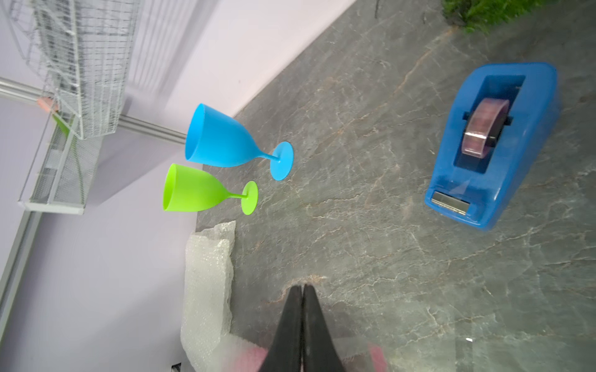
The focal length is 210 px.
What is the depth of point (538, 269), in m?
0.15
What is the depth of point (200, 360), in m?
0.52
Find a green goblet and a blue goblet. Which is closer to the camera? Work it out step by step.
Green goblet: pixel (195, 191), depth ≈ 37.8 cm
Blue goblet: pixel (220, 142), depth ≈ 30.4 cm
Comparison: 30.4 < 37.8
Closer: blue goblet
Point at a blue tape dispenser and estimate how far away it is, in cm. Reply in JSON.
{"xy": [506, 109], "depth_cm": 14.9}
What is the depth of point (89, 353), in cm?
55.2
